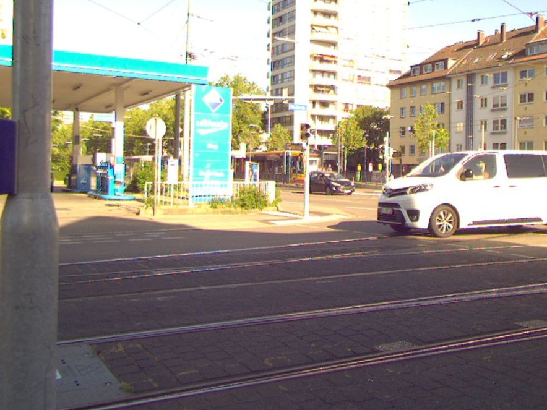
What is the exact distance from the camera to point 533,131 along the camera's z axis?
6853 centimetres

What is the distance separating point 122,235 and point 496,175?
814 centimetres

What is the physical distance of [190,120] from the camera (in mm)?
19615

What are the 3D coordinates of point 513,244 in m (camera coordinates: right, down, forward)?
(4.40, 0.70, 11.06)

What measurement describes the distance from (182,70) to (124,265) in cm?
1644

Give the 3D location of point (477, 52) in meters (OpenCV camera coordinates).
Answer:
(26.72, -19.25, 77.94)

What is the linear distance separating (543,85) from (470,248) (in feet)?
211

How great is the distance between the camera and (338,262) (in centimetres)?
861

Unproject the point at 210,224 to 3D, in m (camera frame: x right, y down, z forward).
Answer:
(-1.59, 0.47, 15.42)

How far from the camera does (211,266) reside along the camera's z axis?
8200 mm

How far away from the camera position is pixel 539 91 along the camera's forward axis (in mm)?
67706

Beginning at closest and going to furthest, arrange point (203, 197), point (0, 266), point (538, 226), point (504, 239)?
point (0, 266), point (504, 239), point (538, 226), point (203, 197)

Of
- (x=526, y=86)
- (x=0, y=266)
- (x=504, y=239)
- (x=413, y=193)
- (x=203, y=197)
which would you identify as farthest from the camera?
(x=526, y=86)

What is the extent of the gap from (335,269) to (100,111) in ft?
122

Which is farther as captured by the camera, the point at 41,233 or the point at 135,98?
the point at 135,98

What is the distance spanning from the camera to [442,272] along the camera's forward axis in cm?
787

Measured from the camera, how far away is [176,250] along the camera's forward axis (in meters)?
9.81

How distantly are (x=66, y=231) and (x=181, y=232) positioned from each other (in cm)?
269

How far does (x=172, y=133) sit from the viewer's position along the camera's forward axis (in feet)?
111

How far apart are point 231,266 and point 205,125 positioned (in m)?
12.2

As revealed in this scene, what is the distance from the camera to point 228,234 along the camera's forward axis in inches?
500

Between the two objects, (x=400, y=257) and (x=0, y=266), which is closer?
(x=0, y=266)

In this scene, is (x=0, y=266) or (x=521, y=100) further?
(x=521, y=100)
